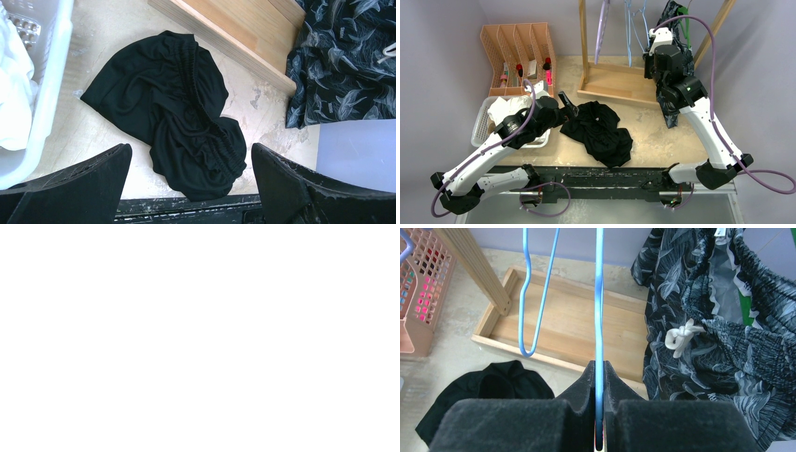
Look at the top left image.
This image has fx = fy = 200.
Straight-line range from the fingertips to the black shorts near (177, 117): 0.201 metres.
